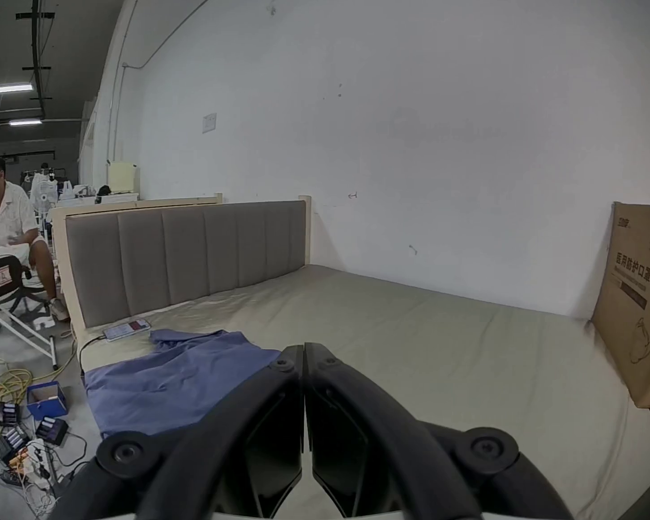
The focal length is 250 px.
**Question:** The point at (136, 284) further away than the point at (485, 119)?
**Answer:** No.

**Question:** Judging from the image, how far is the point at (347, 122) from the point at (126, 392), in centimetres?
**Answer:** About 135.6 cm.

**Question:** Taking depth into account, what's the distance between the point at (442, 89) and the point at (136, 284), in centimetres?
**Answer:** About 141.0 cm.

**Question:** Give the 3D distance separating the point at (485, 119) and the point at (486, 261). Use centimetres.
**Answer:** About 59.2 cm.

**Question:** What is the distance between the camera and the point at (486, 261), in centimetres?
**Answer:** About 94.4 cm.

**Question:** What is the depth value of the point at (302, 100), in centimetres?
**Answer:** About 127.4 cm.

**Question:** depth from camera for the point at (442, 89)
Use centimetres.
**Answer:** About 86.5 cm.

